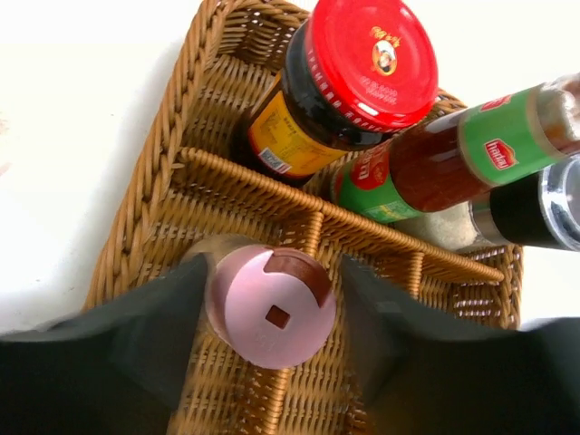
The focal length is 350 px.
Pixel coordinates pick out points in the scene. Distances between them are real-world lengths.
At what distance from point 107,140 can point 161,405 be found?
0.193 meters

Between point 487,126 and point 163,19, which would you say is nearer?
point 487,126

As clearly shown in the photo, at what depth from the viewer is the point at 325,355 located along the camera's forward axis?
0.261 metres

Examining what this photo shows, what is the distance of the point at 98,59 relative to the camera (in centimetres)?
23.7

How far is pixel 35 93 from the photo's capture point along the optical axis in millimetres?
218

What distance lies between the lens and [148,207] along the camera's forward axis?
0.589 ft

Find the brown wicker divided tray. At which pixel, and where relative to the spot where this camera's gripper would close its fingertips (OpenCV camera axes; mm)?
(145, 217), offset (-64, -19, 27)

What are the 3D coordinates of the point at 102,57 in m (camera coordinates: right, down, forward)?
(-0.123, -0.112, 0.238)

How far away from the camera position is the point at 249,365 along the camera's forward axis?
0.235 m

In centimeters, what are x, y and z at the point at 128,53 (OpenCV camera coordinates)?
(-10.9, -11.8, 24.5)

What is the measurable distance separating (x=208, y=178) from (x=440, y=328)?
0.168m

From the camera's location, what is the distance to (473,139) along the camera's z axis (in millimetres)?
162

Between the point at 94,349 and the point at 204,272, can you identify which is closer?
the point at 94,349

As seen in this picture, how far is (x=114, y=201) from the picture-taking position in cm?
22.8

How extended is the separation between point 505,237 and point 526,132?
0.329 ft

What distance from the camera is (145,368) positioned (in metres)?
0.081

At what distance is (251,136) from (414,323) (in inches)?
6.44

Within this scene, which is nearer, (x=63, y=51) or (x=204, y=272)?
(x=204, y=272)
